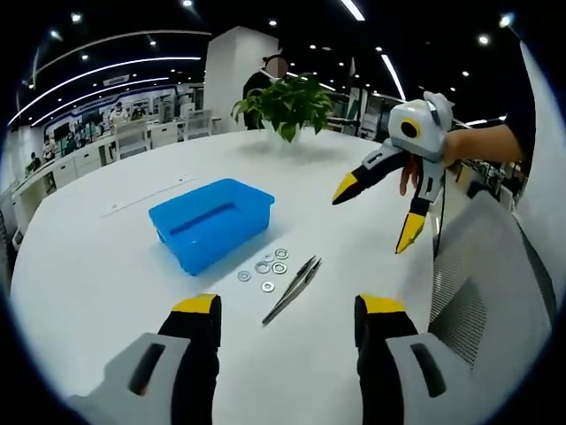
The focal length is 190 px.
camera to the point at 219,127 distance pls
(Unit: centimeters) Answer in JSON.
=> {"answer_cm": 291.3}
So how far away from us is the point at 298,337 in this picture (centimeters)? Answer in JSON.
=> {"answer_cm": 15.7}
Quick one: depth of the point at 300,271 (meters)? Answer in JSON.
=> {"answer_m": 0.235}
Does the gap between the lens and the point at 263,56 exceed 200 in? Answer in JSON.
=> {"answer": false}
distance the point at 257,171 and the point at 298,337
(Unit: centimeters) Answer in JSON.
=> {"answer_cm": 45.3}
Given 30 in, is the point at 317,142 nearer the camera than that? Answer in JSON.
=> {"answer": false}
